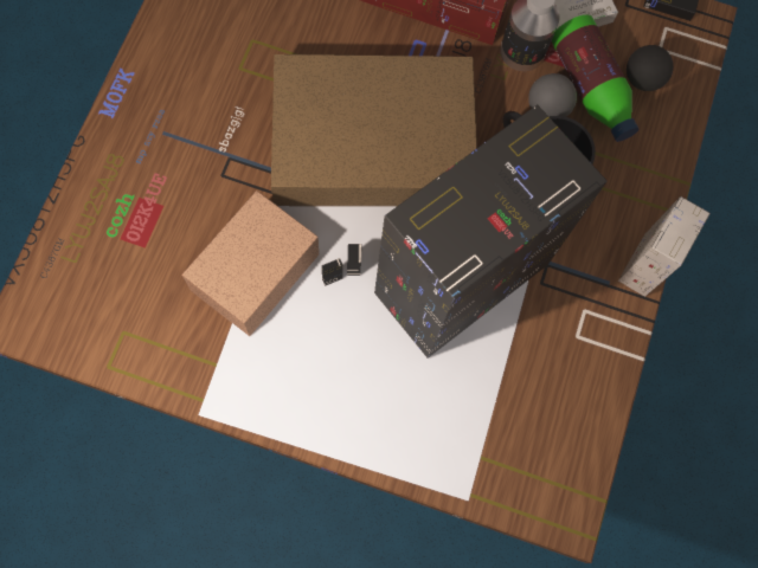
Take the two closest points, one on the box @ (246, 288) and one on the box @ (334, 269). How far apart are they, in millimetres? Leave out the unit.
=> 22
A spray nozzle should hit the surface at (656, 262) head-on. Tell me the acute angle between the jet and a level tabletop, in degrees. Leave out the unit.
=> 0
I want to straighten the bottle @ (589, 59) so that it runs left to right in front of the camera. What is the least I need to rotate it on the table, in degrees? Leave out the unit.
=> 68
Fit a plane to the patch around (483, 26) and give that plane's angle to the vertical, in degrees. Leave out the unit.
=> 0
